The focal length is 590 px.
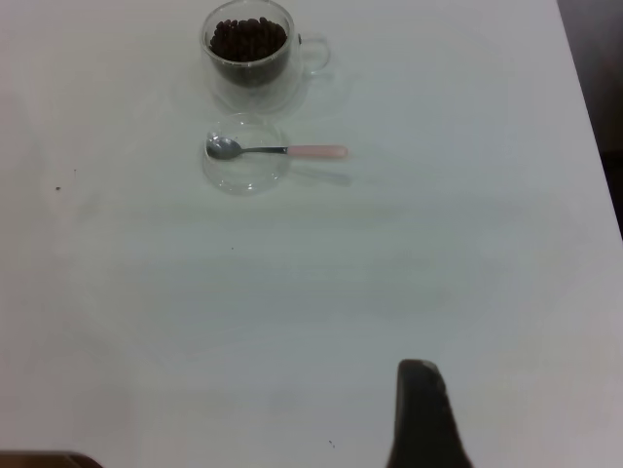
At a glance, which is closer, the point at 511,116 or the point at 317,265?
the point at 317,265

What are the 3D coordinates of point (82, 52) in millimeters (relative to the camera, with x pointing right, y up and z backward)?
(-247, 206, -660)

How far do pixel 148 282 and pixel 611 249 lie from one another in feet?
1.317

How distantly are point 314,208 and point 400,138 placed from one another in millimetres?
114

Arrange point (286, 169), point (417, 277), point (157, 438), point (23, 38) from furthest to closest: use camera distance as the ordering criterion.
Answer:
point (23, 38)
point (286, 169)
point (417, 277)
point (157, 438)

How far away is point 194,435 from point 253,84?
32.1 cm

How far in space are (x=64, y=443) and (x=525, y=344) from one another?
1.207 ft

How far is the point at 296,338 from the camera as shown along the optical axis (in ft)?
1.603

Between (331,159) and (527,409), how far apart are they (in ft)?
0.916

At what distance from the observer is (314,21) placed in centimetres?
66.4

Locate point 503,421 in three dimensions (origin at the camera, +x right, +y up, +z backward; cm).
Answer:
(14.9, -13.8, -45.0)

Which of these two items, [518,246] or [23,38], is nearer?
[518,246]

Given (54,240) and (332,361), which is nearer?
(332,361)

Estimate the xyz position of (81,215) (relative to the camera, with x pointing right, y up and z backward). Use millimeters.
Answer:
(-210, 22, -557)

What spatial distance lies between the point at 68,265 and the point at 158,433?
0.176m

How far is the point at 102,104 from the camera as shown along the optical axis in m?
0.622

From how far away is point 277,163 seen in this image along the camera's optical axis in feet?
1.884

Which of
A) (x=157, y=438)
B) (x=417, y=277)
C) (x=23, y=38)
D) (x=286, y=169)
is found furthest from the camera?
(x=23, y=38)

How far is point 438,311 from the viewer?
494 mm

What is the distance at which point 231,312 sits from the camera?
503mm

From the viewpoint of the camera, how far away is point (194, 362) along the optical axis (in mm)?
484

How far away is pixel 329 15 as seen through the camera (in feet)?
2.192

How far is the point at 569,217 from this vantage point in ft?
1.737
